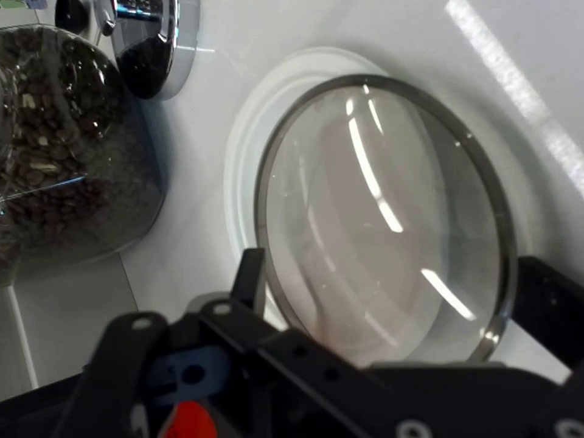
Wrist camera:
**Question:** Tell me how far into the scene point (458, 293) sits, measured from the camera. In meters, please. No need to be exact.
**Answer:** 0.17 m

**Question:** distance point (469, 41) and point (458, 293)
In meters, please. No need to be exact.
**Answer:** 0.09 m

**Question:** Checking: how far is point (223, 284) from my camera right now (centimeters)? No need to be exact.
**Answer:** 32 cm

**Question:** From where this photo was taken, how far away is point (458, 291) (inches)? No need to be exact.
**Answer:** 7 in

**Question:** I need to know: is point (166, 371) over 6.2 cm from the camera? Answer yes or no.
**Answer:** Yes

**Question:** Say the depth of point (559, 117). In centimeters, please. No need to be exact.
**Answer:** 14 cm

